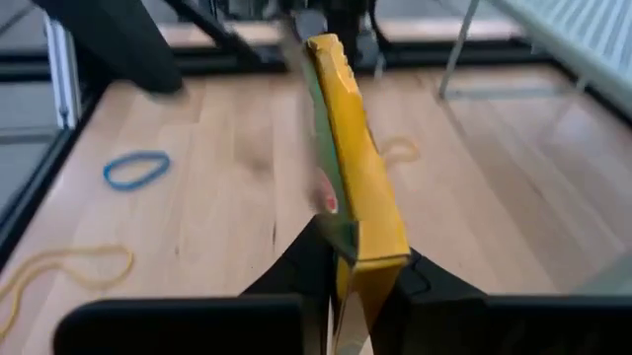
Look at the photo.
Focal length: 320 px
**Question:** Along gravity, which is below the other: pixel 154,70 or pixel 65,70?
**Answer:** Pixel 65,70.

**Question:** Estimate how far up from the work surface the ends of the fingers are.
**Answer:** Roughly 17.0 cm.

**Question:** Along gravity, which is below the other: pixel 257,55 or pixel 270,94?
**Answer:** Pixel 270,94.

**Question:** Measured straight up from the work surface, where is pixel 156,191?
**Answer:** Roughly 0.0 cm.

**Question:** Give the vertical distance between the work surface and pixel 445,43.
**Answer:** Roughly 1.7 cm.

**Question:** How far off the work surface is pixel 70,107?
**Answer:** Roughly 1.8 cm.

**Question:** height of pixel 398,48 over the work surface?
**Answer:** Roughly 1.7 cm.

